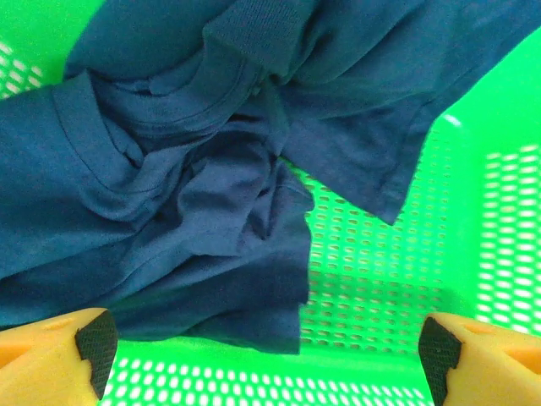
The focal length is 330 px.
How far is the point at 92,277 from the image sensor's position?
0.621ft

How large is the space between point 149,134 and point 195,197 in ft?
0.181

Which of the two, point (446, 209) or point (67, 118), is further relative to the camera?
point (446, 209)

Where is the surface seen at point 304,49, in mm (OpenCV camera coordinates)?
(18, -71, 149)

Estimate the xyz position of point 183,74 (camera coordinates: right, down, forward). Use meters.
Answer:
(-0.044, -0.072, 0.181)

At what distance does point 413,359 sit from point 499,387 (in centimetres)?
19.2

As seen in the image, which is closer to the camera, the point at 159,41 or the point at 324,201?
the point at 159,41

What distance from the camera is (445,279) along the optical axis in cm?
24.2

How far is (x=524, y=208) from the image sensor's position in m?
0.210

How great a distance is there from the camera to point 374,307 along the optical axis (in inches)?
9.22

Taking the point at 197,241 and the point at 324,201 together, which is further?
the point at 324,201

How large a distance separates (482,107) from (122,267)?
0.259 metres

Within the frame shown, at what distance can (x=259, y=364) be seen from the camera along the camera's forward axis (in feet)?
0.684

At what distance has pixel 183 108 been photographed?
19.6cm

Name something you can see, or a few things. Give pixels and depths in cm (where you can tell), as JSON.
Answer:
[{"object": "green mesh basket", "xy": [397, 279]}, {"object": "dark navy t-shirt", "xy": [194, 186], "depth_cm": 19.4}]

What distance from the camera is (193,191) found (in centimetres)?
19.3

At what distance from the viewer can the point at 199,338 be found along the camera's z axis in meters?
0.211

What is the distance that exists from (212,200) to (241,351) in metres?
0.101
